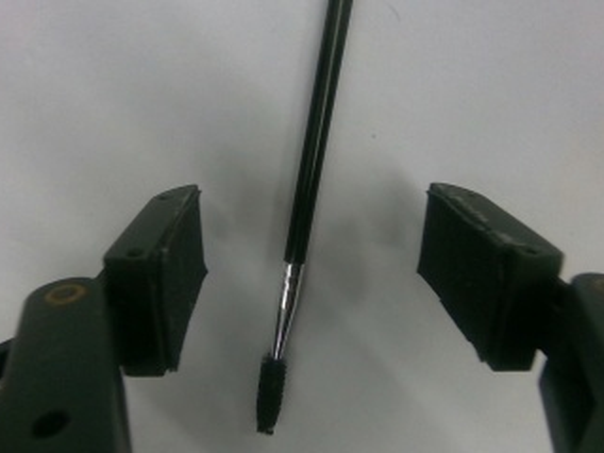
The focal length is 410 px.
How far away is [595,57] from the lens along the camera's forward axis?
11.0 centimetres

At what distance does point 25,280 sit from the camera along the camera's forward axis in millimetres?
115

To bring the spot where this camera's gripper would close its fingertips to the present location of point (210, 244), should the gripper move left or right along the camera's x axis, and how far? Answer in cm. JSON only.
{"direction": "left", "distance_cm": 3.0}

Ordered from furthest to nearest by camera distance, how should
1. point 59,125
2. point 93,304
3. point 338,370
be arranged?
point 338,370 > point 59,125 > point 93,304

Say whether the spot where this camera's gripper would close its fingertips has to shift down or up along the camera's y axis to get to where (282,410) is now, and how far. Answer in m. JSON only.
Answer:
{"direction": "down", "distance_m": 0.052}

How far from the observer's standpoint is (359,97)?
0.356 ft

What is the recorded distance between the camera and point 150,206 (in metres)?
0.086

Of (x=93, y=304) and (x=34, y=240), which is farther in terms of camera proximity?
(x=34, y=240)

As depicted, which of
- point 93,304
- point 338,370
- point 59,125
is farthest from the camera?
point 338,370

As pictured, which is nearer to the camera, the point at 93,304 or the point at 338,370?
the point at 93,304

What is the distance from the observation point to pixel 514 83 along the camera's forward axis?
11.0 centimetres

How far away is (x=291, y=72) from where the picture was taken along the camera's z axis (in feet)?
0.348

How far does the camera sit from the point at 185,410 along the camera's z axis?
128 millimetres

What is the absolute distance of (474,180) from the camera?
11.6cm

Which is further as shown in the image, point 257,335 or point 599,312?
point 257,335

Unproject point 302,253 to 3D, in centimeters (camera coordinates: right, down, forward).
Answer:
(0.0, 0.8, 11.5)

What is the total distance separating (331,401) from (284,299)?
0.126 feet

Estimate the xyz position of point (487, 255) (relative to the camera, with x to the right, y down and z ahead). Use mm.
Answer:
(33, 5, 75)

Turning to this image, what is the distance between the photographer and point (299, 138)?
110 mm

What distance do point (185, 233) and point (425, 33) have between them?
0.078 meters

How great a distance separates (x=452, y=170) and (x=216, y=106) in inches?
2.61

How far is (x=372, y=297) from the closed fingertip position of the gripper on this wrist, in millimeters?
24

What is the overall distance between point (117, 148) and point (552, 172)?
119 mm

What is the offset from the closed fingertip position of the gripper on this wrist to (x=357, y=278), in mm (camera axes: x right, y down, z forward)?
(12, 9, 8)

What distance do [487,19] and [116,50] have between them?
3.74 inches

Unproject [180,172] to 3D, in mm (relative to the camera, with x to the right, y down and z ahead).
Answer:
(-33, -15, 110)
